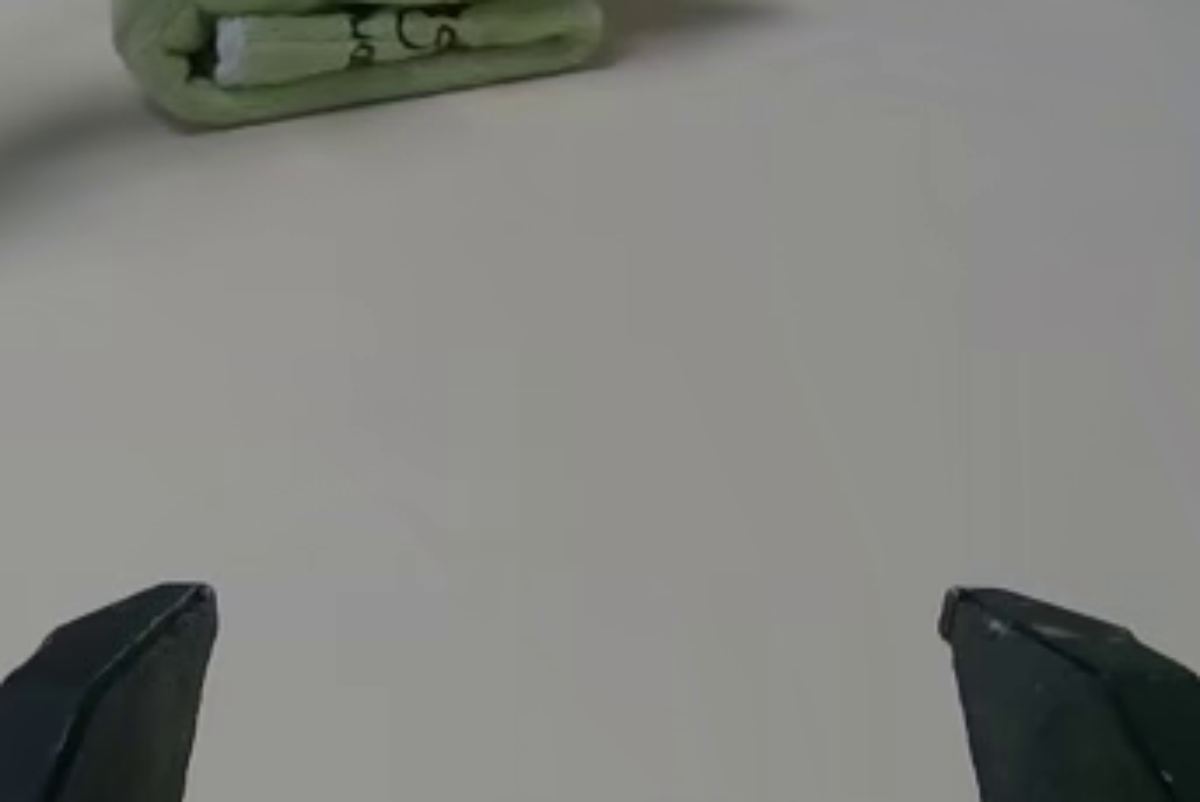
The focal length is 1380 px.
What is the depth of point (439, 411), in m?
0.335
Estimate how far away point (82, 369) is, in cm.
36.8
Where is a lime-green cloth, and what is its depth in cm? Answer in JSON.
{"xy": [257, 8], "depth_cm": 48.6}
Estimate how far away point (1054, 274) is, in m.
0.377
